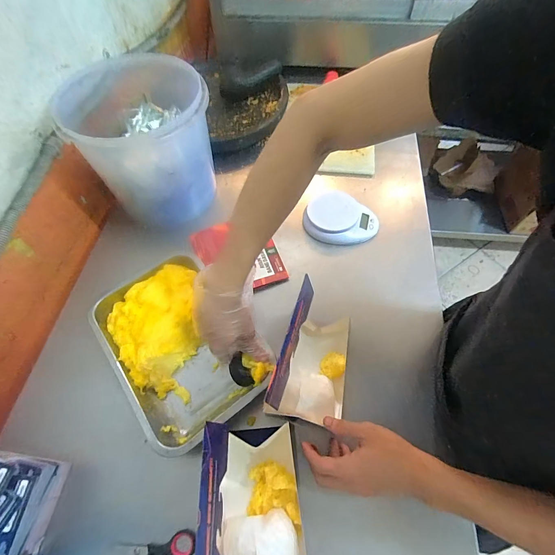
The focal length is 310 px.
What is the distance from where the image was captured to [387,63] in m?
0.284

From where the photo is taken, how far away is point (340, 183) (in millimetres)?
729

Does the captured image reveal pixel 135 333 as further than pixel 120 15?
No

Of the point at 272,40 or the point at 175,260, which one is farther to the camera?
the point at 272,40

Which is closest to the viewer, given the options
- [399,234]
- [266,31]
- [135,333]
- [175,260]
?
[135,333]

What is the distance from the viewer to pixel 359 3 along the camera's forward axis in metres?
0.804

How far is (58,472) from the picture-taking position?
433 millimetres

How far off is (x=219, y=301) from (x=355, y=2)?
0.879 metres

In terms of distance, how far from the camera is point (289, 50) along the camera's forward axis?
34.03 inches

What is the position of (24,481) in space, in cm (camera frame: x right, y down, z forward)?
(-31.0, 25.0, 38.4)

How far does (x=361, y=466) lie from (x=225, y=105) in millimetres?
859

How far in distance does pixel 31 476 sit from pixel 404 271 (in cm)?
65.6

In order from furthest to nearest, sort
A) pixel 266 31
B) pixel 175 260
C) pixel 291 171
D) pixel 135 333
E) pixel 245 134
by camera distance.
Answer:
pixel 266 31 > pixel 245 134 > pixel 175 260 > pixel 135 333 > pixel 291 171

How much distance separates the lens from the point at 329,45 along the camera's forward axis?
86.4 centimetres

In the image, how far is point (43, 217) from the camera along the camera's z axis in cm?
56.9

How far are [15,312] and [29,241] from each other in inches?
4.98

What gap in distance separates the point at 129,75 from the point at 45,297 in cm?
46.9

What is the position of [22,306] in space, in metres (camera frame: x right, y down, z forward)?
(-0.455, 0.052, 0.559)

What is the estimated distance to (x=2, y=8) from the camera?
45.9cm

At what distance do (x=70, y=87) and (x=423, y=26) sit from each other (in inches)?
34.01

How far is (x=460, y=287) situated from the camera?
1.472 meters

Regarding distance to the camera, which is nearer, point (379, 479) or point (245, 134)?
point (379, 479)

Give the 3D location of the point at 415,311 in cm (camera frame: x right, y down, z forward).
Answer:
(24.8, 6.2, 56.7)
